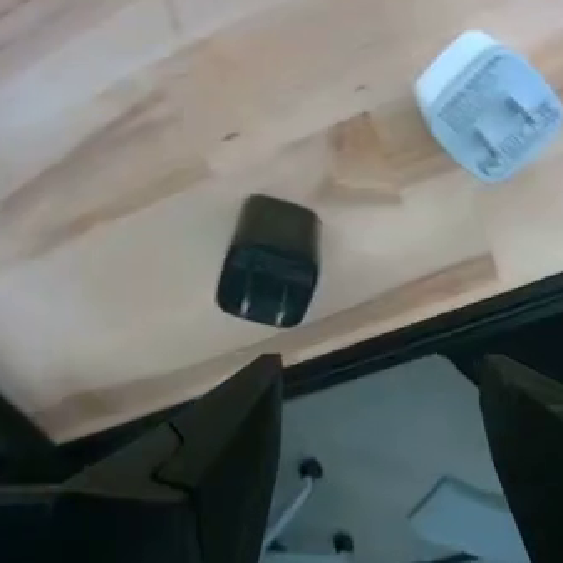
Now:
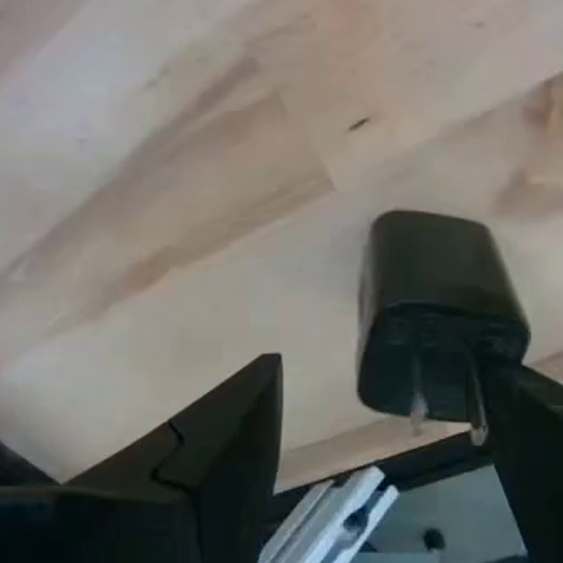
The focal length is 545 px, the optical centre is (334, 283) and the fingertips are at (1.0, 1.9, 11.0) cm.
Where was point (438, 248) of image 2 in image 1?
[279, 220]
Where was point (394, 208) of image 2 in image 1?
[252, 193]
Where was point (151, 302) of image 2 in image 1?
[84, 246]
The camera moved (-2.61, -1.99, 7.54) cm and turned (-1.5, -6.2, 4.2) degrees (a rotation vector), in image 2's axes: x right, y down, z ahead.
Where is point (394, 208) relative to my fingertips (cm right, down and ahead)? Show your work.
Match in image 1: (252, 193)
Lens distortion: small
With the camera's turn undone = (252, 193) rotated by (1.5, 6.2, -4.2) degrees = (304, 183)
Parallax in x = 304 - 394 = -90 px
Pixels from centre = 304 - 334 = -30 px
Depth = (focal length * move right - pixels from centre * move ahead) / parallax = (545 * (-2.61) - (-30) * 7.54) / (-90) = (-1422.45 - (-226.2)) / (-90) = -1196.25 / (-90) = 13.3 cm
Right of the camera = (x - centre x) * depth / focal length = (394 - 334) * 13.3 / 545 = 1.5 cm
Down from the camera = (y - centre y) * depth / focal length = (208 - 283) * 13.3 / 545 = -1.8 cm
Offset = (right, down, depth) - fingertips = (1.5, -1.8, 13.3) - (1.0, 1.9, 11.0) = (0.5, -3.7, 2.3) cm
Between the fingers? no
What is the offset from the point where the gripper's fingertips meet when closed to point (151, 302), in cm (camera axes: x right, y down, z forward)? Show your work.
Match in image 1: (84, 246)
Lens distortion: small
With the camera's turn undone = (84, 246) rotated by (1.5, 6.2, -4.2) degrees = (149, 249)
Parallax in y = 249 - 302 = -53 px
Pixels from centre = 249 - 283 = -34 px
Depth = (focal length * move down - pixels from centre * move ahead) / parallax = (545 * (-1.99) - (-34) * 7.54) / (-53) = (-1084.55 - (-256.36)) / (-53) = -828.19 / (-53) = 15.6 cm
Right of the camera = (x - centre x) * depth / focal length = (151 - 334) * 15.6 / 545 = -5.2 cm
Down from the camera = (y - centre y) * depth / focal length = (302 - 283) * 15.6 / 545 = 0.5 cm
Offset = (right, down, depth) - fingertips = (-5.2, 0.5, 15.6) - (1.0, 1.9, 11.0) = (-6.2, -1.4, 4.6) cm
Between the fingers? no
